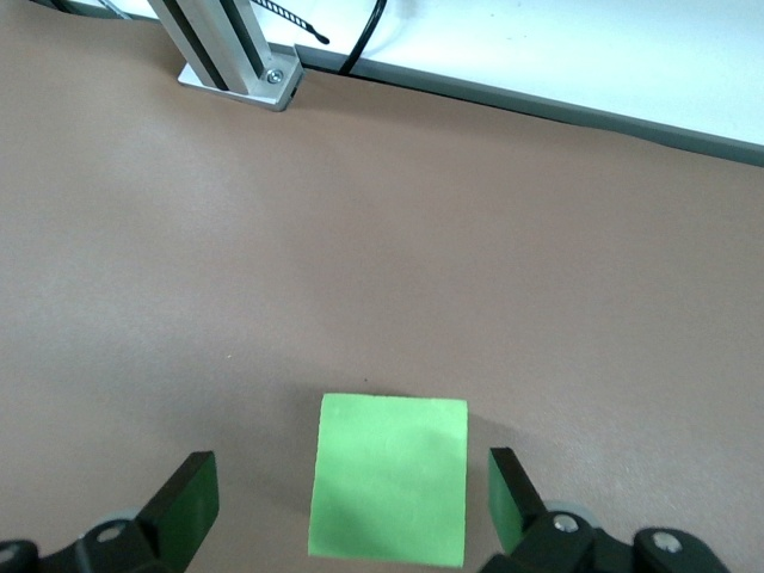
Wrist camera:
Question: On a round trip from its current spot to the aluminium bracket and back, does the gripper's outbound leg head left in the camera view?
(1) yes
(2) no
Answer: (1)

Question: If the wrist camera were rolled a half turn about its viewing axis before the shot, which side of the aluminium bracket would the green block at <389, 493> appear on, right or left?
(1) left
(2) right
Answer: (1)

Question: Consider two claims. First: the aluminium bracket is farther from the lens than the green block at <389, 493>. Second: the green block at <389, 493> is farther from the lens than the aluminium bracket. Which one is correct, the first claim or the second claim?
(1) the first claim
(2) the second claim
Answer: (1)

